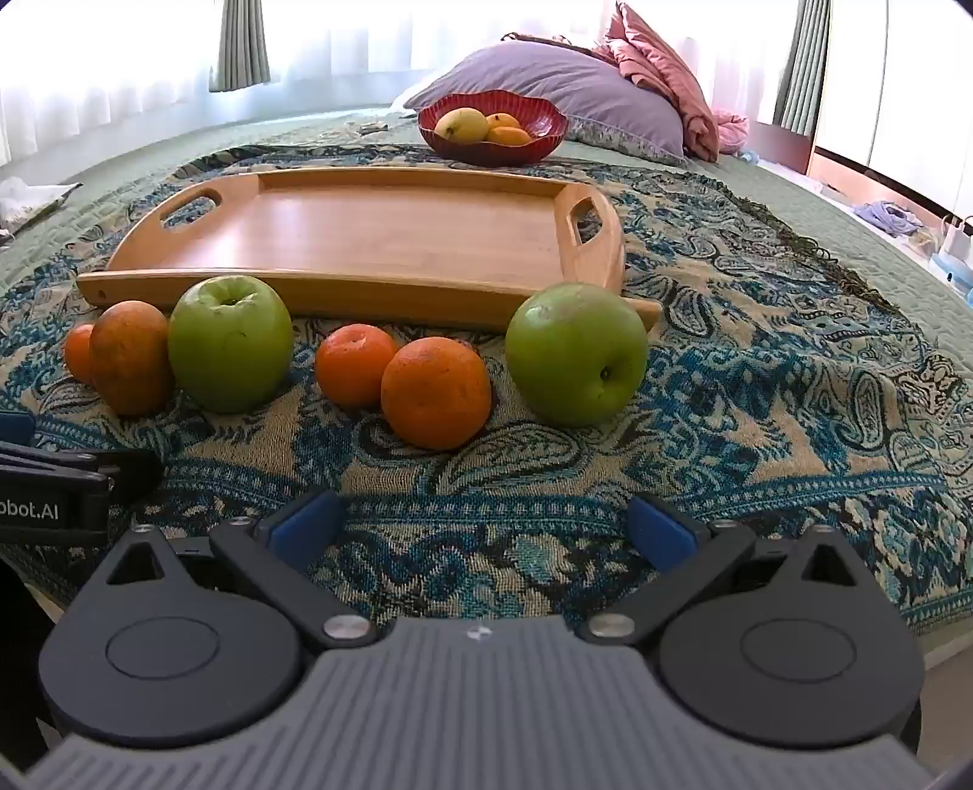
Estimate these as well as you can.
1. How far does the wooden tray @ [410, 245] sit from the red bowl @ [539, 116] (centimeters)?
46.5cm
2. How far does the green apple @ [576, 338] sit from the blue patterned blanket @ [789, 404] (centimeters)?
12.5cm
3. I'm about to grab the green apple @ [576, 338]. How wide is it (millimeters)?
54mm
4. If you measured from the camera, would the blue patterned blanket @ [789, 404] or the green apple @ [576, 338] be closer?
the green apple
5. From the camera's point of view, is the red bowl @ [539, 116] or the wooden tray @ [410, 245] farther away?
the red bowl
